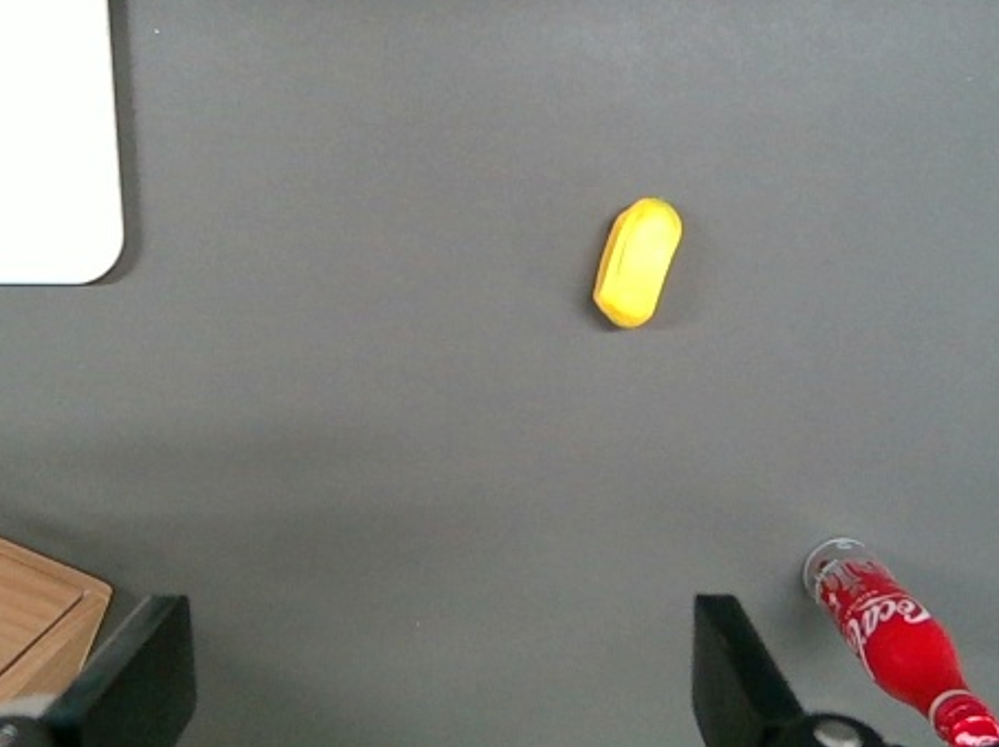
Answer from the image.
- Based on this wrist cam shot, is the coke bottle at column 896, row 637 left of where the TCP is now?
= no
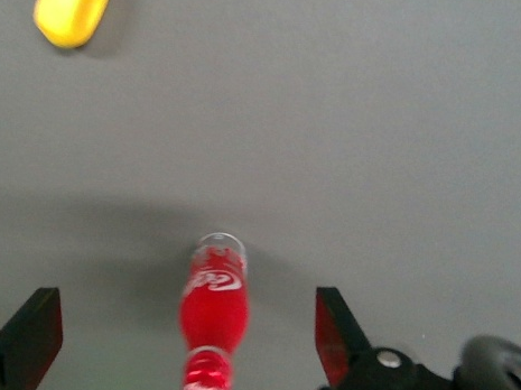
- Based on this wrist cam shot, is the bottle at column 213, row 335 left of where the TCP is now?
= no
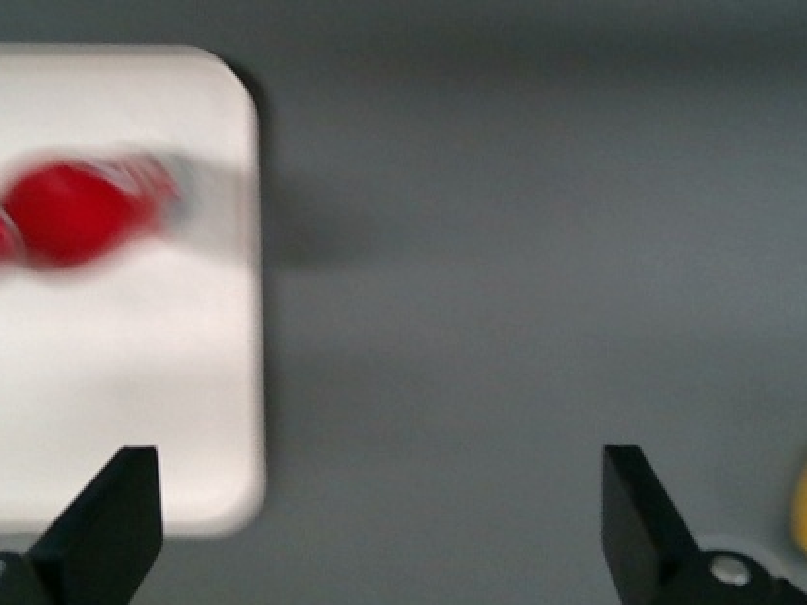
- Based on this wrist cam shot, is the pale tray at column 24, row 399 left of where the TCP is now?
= yes
